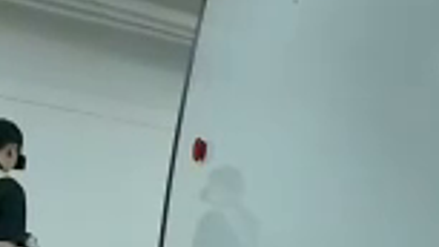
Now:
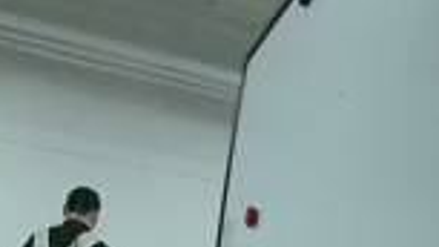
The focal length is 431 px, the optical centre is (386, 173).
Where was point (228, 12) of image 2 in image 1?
out of view
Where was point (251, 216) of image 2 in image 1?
[198, 150]
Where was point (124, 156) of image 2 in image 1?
[86, 105]
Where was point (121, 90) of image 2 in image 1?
[88, 37]
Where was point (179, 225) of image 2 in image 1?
[146, 178]
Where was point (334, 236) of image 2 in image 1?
[283, 172]
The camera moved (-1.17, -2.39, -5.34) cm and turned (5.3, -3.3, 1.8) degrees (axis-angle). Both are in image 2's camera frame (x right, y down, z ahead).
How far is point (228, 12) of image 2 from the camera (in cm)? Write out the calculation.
In image 1: out of view, so can't triangulate
Estimated depth ≈ 292.2 cm
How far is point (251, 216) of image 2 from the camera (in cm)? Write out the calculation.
In image 1: (198, 150)
Lens distortion: too large to triangulate
Estimated depth ≈ 55.1 cm
